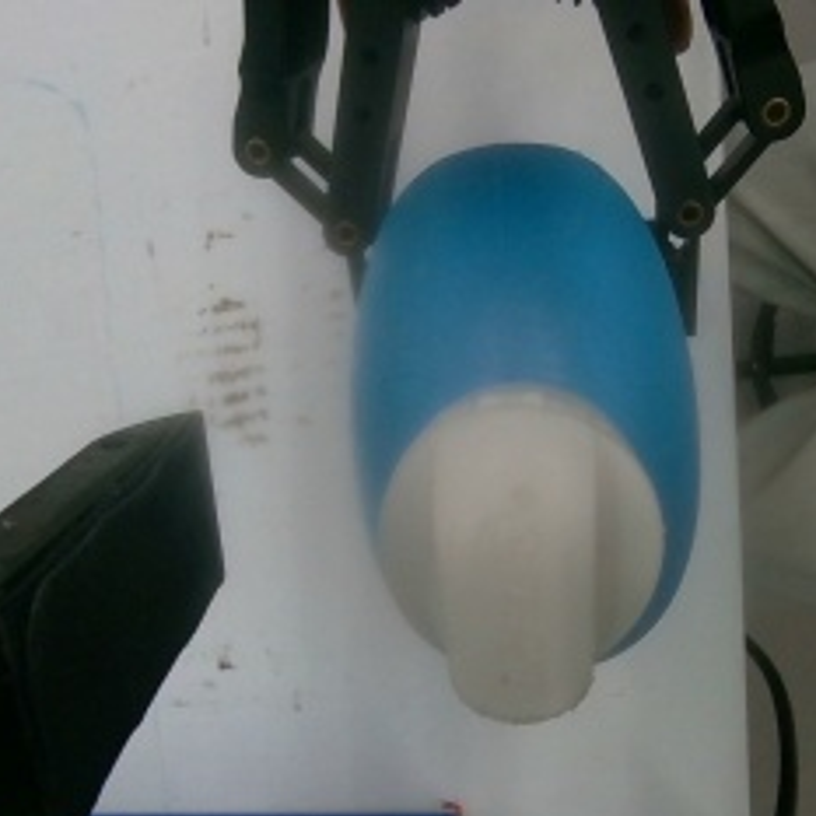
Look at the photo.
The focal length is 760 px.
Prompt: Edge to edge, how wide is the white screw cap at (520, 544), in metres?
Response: I'd put it at 0.033 metres.

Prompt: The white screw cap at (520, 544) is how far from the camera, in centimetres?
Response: Roughly 8.3 centimetres.

